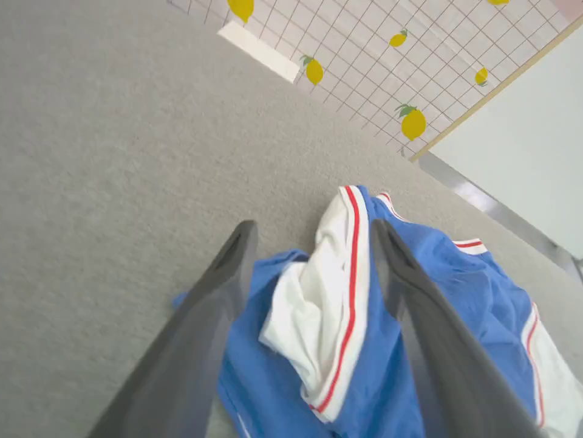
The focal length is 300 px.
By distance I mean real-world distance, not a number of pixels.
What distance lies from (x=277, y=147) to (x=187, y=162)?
90 mm

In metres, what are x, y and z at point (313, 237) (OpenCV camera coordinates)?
(0.019, 0.015, 0.251)

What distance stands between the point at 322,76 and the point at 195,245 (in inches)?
31.01

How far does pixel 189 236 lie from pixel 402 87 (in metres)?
0.812

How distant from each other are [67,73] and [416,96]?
32.75 inches

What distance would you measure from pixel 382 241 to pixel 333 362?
0.112 m

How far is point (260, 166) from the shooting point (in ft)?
0.862

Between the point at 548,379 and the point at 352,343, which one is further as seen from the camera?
the point at 548,379

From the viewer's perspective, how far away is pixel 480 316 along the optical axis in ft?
0.702

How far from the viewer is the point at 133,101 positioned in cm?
23.6

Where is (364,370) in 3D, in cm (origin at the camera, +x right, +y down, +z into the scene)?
(4.5, 9.3, 18.2)

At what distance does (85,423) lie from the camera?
0.458 ft

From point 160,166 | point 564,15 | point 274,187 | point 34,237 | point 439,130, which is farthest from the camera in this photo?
point 439,130

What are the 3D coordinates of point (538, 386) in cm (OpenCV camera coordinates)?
(25.3, 17.2, 28.9)

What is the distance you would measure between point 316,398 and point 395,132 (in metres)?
0.898

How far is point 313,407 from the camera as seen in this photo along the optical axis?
0.169 meters

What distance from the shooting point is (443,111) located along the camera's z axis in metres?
0.829

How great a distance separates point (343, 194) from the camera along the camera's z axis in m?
0.234

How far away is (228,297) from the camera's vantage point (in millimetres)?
81

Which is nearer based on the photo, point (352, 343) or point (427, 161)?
point (352, 343)

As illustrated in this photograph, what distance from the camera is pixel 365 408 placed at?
0.591ft

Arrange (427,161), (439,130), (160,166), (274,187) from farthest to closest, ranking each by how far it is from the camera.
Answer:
(427,161)
(439,130)
(274,187)
(160,166)

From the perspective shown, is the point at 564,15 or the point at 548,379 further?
the point at 564,15
